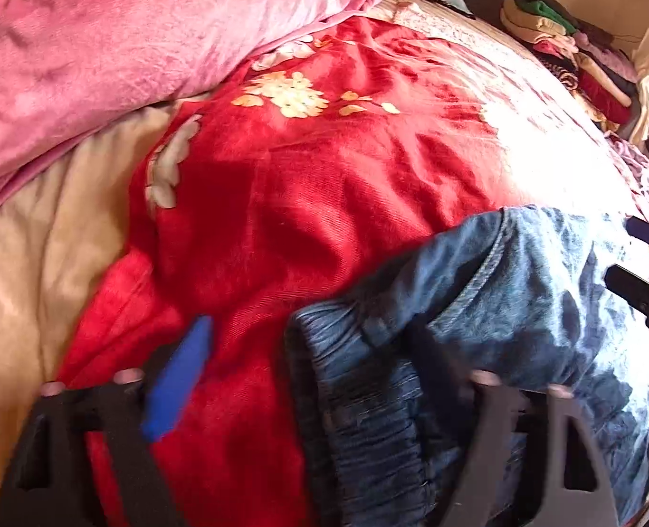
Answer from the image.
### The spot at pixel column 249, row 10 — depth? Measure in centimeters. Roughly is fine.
Approximately 16 cm

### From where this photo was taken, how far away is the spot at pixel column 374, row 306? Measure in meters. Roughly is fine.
Approximately 0.11 m

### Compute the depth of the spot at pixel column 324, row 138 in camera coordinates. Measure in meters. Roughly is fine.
Approximately 0.13 m

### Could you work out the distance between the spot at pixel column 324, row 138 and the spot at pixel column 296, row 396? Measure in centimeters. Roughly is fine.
Approximately 12 cm

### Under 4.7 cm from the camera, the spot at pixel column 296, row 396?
Nope

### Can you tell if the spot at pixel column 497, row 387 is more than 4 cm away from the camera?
Yep

